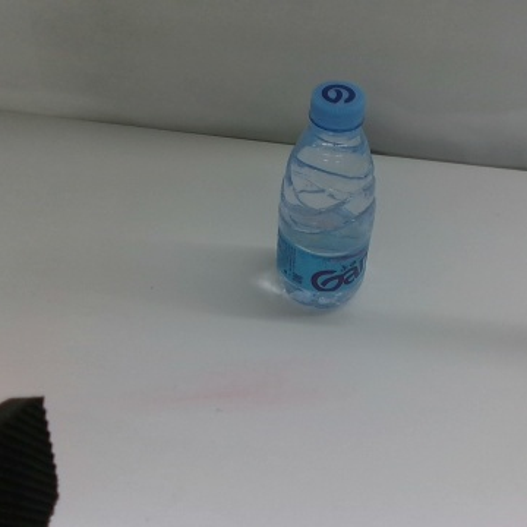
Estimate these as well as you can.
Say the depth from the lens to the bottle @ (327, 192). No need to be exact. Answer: about 42 cm
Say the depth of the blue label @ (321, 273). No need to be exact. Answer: about 45 cm
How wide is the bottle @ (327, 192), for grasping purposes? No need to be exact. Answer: about 6 cm
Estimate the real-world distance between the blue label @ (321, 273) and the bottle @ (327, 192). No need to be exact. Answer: about 6 cm
